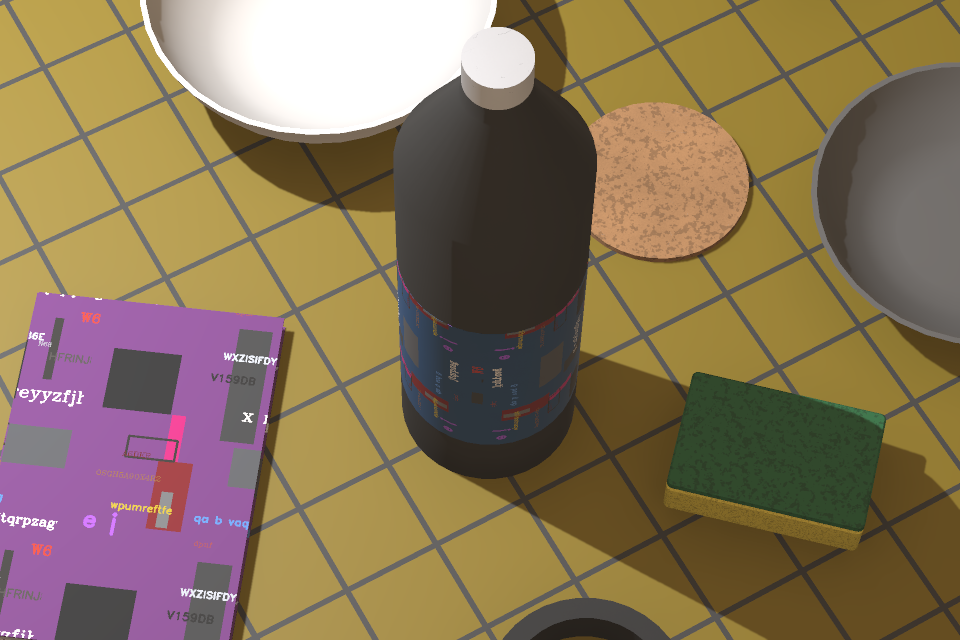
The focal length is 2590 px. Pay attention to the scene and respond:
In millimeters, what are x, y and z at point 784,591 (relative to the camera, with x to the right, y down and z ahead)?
(150, 133, 1272)

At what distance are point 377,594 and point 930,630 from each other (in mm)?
271

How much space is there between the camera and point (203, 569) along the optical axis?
1.263m

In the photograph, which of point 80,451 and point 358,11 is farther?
point 358,11

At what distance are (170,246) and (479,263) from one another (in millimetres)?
302

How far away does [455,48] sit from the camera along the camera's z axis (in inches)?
54.67

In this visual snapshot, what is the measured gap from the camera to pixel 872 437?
4.197 feet

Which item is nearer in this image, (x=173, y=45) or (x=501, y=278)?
(x=501, y=278)

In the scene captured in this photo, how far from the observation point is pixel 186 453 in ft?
4.241

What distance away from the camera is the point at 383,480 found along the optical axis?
1.298 meters

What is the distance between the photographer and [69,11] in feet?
4.695

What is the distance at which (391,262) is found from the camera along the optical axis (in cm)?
135.8

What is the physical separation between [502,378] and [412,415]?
97mm

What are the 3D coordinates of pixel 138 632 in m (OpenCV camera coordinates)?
(-0.164, 0.151, 1.247)

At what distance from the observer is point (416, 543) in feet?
4.208

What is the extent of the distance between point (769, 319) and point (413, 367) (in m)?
0.214

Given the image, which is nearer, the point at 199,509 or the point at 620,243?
the point at 199,509
